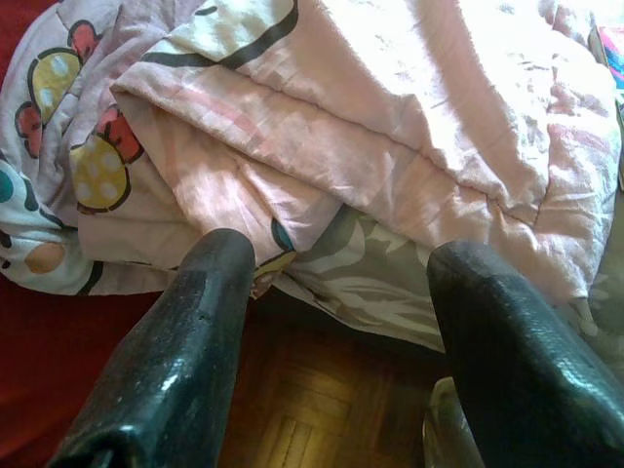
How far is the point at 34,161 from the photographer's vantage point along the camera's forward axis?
333 millimetres

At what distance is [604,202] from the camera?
9.84 inches

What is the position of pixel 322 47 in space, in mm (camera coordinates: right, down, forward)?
(6, -130, 272)

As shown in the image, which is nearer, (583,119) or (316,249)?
(583,119)

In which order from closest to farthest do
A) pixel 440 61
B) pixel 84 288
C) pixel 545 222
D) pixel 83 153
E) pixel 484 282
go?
pixel 484 282, pixel 545 222, pixel 440 61, pixel 83 153, pixel 84 288

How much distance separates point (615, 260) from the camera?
0.863ft

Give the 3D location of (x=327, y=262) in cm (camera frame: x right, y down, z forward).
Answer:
(1.2, 2.6, 34.9)

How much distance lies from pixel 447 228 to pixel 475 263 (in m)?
0.20

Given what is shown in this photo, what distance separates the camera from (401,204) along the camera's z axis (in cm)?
28.4

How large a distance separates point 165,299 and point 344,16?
0.877ft

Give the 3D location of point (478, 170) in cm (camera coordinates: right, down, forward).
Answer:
(11.2, -4.3, 26.6)

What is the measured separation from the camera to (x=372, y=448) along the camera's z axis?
595 mm

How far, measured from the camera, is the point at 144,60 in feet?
0.93

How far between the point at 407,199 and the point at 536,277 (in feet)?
0.33

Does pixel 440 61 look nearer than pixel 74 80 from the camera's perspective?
Yes

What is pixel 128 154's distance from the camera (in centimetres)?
31.1

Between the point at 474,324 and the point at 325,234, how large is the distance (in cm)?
24.5

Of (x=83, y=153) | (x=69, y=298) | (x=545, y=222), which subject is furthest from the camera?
(x=69, y=298)

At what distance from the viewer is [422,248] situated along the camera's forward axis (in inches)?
11.60

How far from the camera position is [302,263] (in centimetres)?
35.9

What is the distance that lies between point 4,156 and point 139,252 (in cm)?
13.1

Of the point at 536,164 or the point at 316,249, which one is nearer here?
the point at 536,164

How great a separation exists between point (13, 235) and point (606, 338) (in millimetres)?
489
